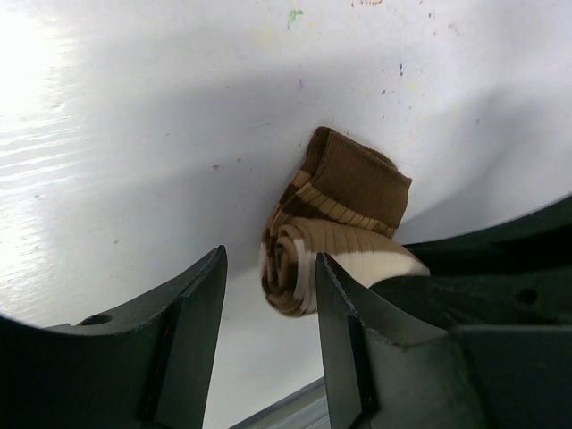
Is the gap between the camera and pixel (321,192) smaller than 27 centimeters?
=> Yes
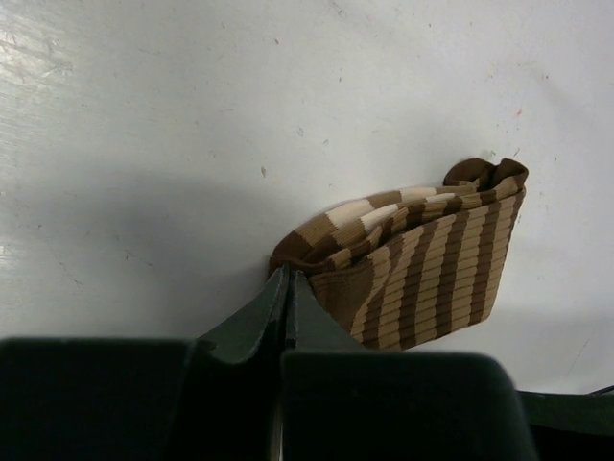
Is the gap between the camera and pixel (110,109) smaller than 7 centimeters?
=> No
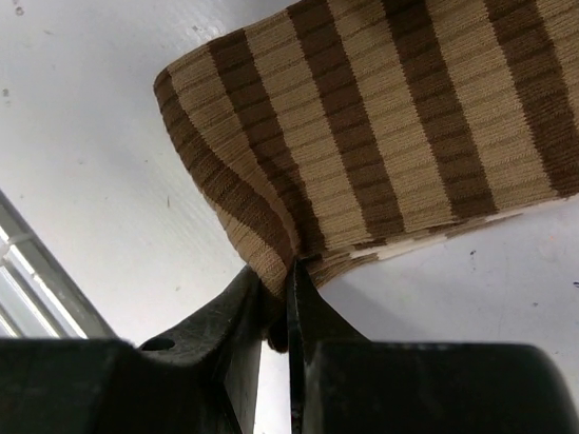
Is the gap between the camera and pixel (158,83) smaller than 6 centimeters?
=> No
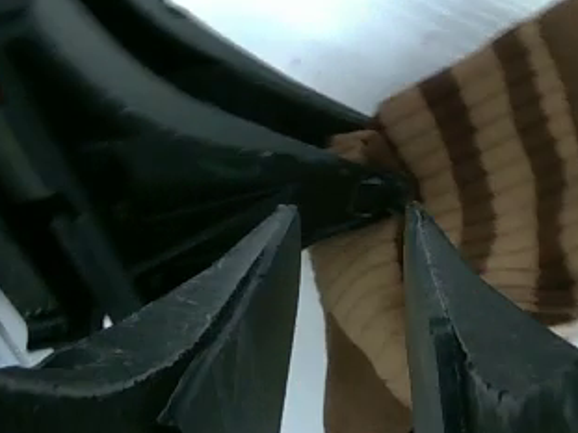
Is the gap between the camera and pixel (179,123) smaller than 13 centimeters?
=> No
